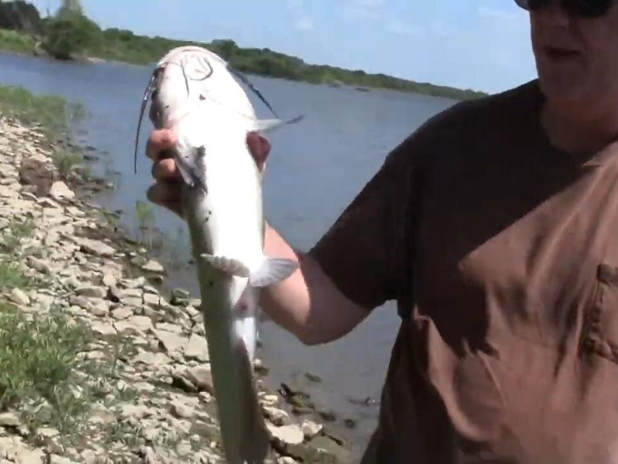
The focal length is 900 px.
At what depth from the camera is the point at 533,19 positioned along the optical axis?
2178 mm

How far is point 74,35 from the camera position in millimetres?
65576

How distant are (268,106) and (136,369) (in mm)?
4472

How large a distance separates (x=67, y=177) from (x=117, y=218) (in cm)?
306

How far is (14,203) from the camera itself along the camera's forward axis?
10843 mm

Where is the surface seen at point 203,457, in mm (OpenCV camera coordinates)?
(-629, 1347, 5337)

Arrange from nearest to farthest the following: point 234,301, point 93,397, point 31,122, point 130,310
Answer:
point 234,301 < point 93,397 < point 130,310 < point 31,122

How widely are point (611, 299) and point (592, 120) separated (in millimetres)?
438

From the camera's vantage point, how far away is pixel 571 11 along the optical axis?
6.86 ft

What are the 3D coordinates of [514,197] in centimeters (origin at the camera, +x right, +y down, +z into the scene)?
(50, -8, 218)

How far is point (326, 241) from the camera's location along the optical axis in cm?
240

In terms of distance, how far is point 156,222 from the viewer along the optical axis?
1308cm

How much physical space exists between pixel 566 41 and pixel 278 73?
157ft

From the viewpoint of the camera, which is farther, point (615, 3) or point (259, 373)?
point (259, 373)

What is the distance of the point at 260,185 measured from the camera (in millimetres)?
1973

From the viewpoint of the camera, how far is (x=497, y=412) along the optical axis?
6.70ft

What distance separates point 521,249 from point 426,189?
286 mm

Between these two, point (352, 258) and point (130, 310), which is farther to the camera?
point (130, 310)

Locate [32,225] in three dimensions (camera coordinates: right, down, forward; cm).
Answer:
(-301, -7, 969)

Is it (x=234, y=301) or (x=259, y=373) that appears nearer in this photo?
(x=234, y=301)

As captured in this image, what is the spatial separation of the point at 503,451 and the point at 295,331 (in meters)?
0.61

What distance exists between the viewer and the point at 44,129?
72.4ft

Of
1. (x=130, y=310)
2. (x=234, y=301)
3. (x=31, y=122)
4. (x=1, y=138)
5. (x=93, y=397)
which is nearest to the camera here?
(x=234, y=301)
